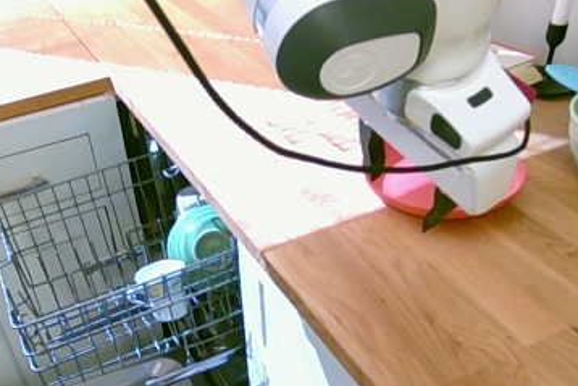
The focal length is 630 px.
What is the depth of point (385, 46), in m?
0.419
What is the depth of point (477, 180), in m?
0.516
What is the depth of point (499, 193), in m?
0.538
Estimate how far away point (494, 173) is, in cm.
51.3
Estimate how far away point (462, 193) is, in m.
0.553
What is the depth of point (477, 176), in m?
0.513
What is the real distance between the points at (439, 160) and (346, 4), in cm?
20.5
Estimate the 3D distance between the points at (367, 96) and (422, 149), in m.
0.077
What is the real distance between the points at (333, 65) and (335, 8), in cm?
3.7
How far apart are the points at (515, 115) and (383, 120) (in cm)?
13.7
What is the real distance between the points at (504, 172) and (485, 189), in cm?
2.1
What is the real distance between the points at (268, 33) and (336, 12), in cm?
5.7
